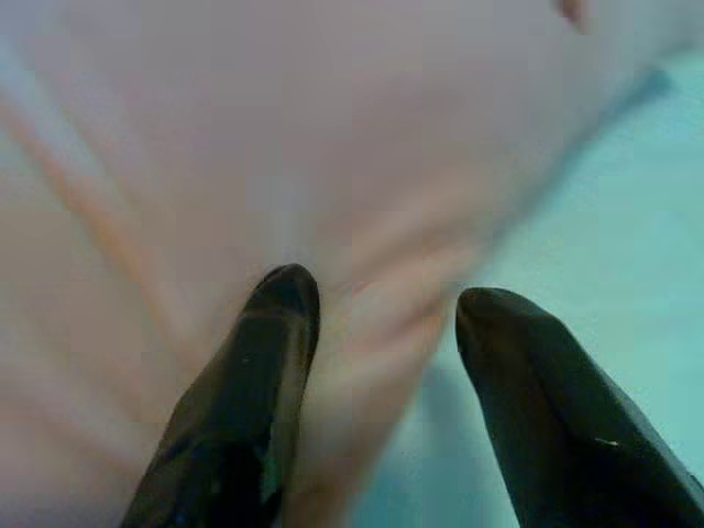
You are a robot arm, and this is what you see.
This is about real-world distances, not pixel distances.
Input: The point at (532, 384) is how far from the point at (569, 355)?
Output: About 8mm.
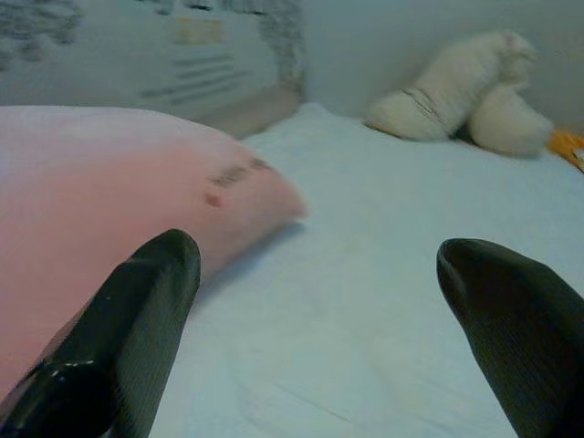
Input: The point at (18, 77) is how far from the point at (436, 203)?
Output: About 584mm.
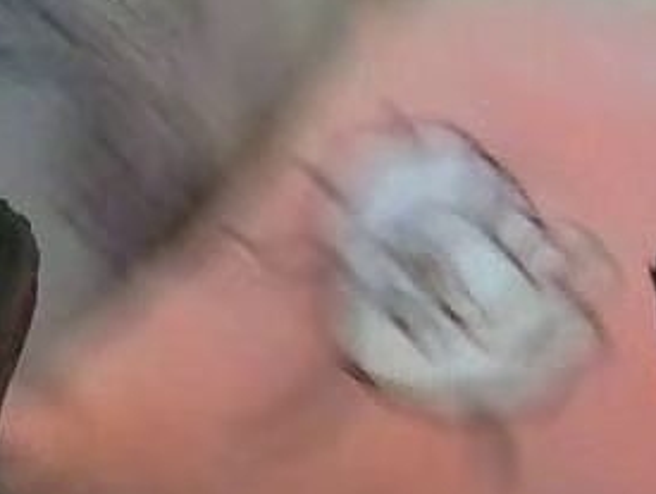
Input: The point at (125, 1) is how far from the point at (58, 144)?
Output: About 53mm.
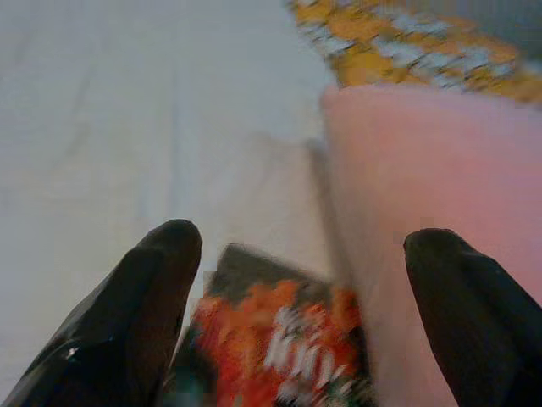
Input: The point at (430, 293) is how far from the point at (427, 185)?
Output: About 137mm.
